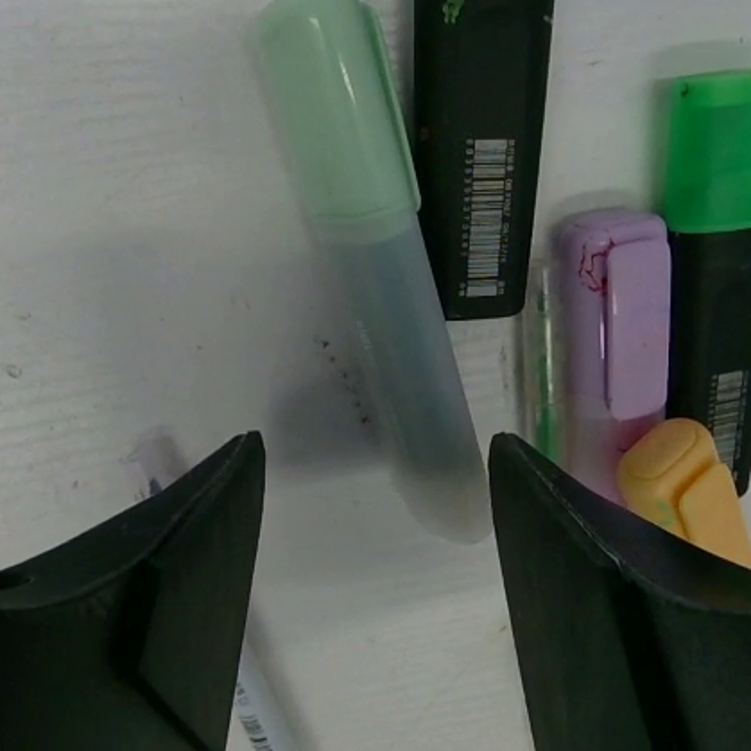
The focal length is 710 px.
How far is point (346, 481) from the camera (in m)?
0.169
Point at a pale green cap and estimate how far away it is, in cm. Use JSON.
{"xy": [318, 38], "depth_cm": 12.2}
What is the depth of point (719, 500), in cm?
15.4
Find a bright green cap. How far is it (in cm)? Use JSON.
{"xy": [732, 115], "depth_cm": 14.6}
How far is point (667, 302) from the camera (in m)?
0.154
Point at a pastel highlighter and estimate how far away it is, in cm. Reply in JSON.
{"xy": [676, 483], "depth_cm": 15.2}
